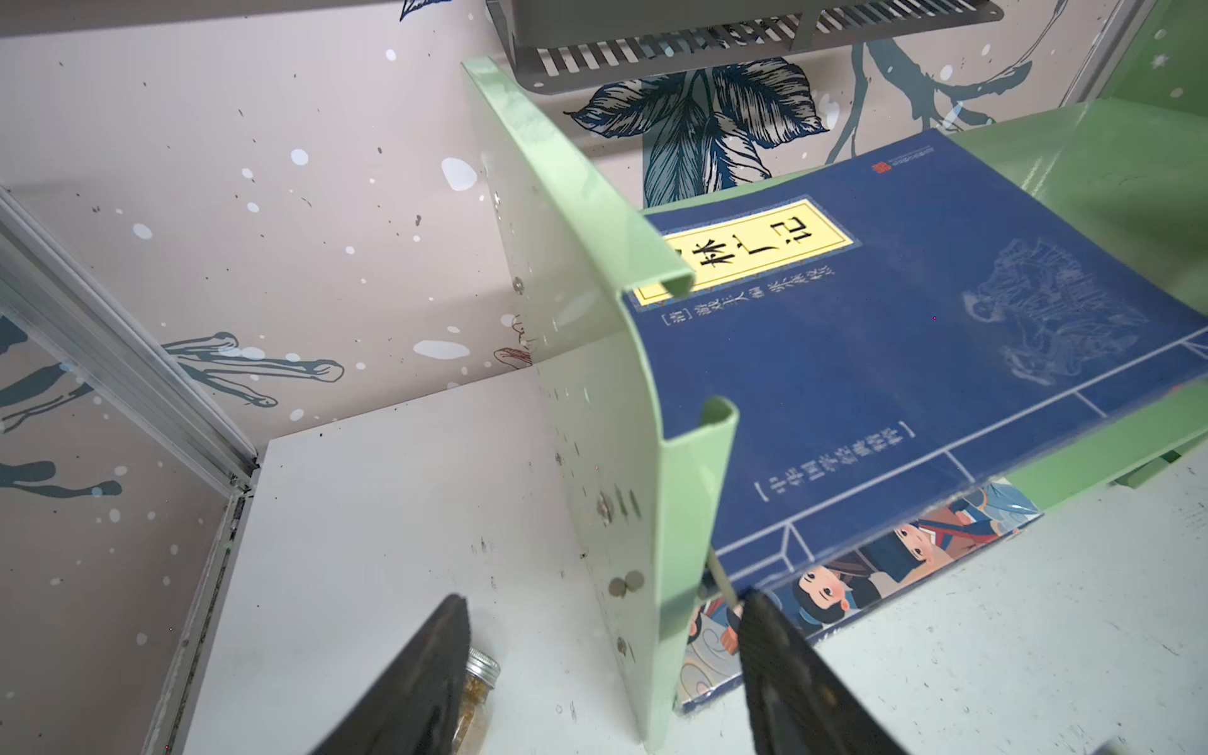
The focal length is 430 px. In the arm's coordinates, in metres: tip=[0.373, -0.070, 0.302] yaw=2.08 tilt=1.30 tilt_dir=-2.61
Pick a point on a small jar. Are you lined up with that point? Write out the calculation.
Small jar: at (480, 686)
Going straight down, the gripper lands: below the picture
Error right in the picture ≈ -0.102 m
Error up in the picture ≈ 0.049 m
Picture right, in the arm's axes = (cos(yaw), sin(yaw)) = (cos(2.08), sin(2.08)) = (-0.487, 0.873)
Picture up, in the arm's axes = (-sin(yaw), cos(yaw)) = (-0.873, -0.487)
Move = error right * picture right + error up * picture up = -0.102 * (-0.487, 0.873) + 0.049 * (-0.873, -0.487) = (0.007, -0.113) m
Goal = tip + move = (0.373, -0.070) + (0.007, -0.113) = (0.380, -0.183) m
Length of the move = sqrt(0.007^2 + (-0.113)^2) = 0.113 m
Lined up (within 0.02 m)? 0.113 >= 0.02, so no
